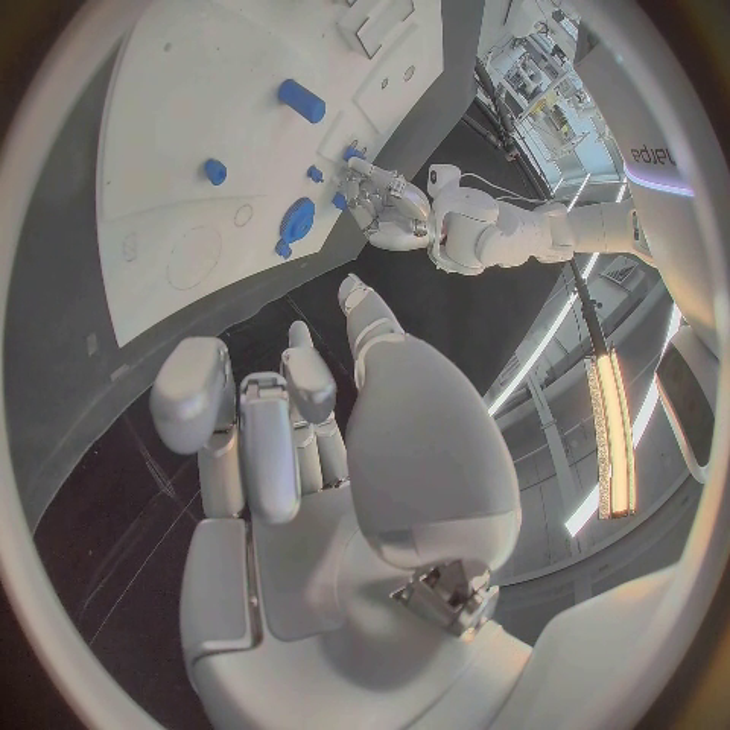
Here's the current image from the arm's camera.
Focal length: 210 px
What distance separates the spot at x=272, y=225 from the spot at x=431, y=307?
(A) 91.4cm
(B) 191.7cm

(A)

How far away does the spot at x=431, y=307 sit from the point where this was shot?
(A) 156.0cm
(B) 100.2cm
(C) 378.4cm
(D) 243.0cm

(B)

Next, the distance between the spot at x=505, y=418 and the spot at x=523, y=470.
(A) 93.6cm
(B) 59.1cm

(B)

